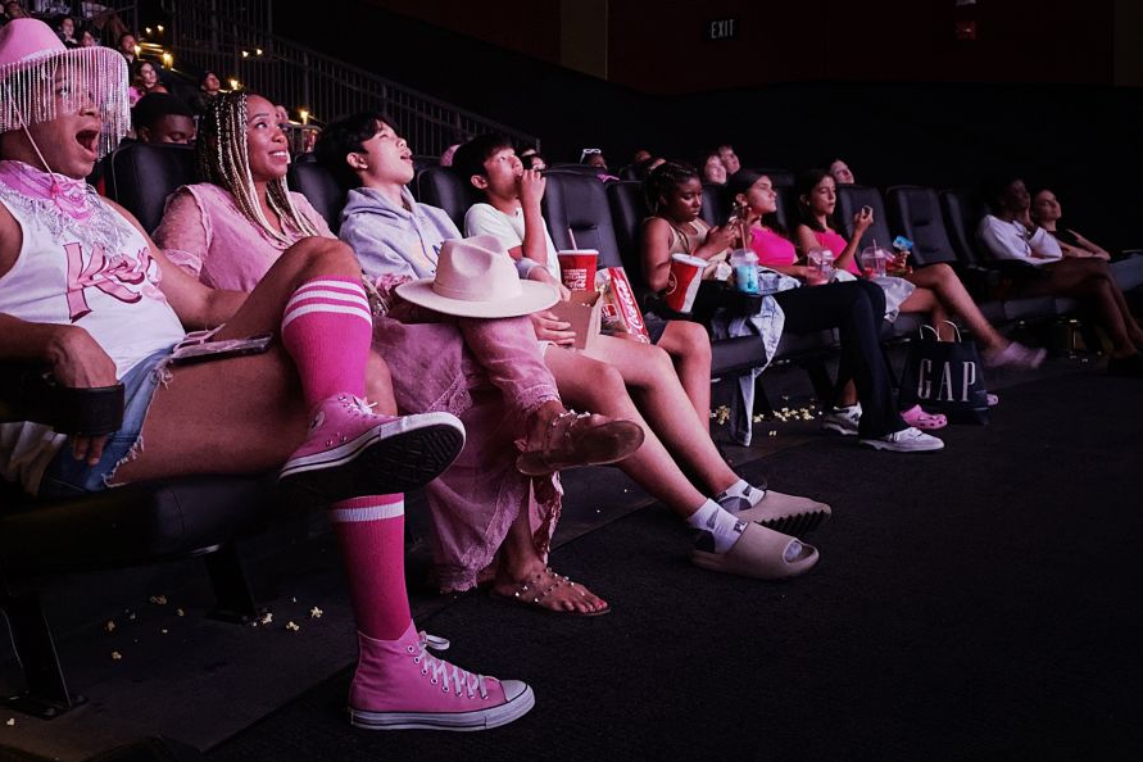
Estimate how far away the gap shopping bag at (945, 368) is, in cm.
337.1
